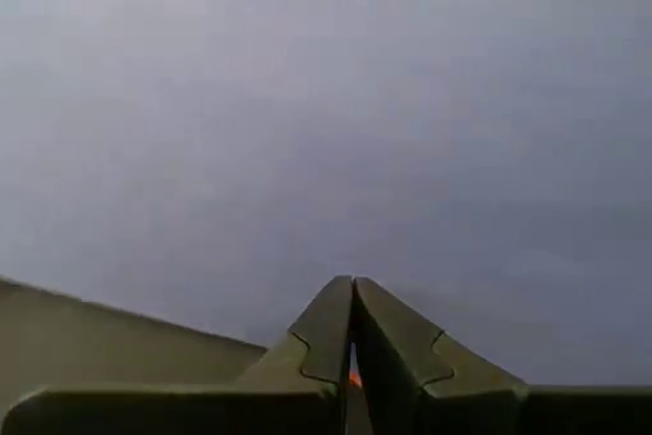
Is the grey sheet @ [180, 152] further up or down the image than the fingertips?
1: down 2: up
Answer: 2
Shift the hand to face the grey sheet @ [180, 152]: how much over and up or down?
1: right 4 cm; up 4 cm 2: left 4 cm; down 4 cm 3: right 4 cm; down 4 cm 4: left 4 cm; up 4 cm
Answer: 4
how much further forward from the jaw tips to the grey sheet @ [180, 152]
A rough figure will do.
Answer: 1 cm
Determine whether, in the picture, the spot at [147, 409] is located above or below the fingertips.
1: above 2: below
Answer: 2
